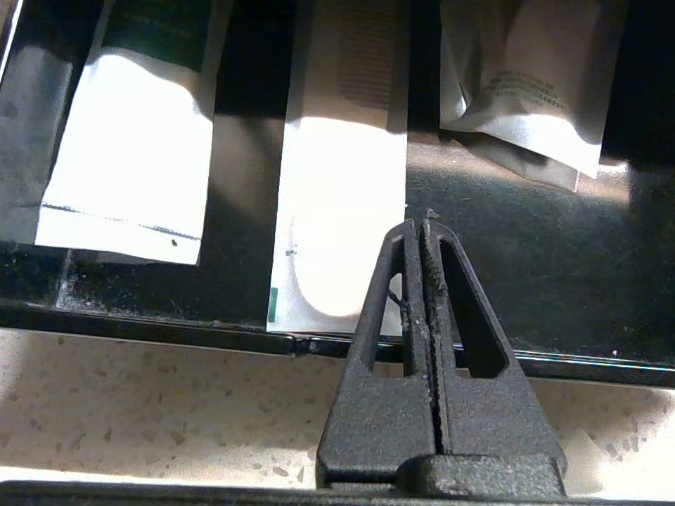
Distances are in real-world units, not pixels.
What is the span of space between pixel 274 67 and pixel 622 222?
0.124 m

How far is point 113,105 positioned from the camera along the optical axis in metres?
0.139

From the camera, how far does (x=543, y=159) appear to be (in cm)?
14.6

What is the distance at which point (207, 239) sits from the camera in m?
0.140

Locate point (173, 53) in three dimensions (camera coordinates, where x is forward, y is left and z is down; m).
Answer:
(0.144, 0.049, -0.060)

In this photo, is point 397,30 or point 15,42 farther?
point 397,30

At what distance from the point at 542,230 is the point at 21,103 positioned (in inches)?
5.90

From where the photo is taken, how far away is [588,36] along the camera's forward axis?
5.66 inches

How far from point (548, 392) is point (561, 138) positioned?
0.266ft

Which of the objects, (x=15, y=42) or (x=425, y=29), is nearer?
(x=15, y=42)

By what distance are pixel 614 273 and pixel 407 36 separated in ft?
0.337

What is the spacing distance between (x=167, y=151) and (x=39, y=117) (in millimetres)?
32

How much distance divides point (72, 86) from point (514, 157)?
136 millimetres

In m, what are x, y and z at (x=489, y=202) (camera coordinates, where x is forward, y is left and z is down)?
(0.144, -0.050, -0.016)

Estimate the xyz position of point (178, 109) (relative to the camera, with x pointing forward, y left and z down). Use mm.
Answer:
(144, 47, -43)

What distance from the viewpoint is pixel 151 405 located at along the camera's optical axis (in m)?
0.145

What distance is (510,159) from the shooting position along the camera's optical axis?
146 millimetres

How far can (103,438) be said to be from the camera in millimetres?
143

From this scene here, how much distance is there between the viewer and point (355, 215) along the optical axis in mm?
138

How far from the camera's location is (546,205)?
0.144 meters
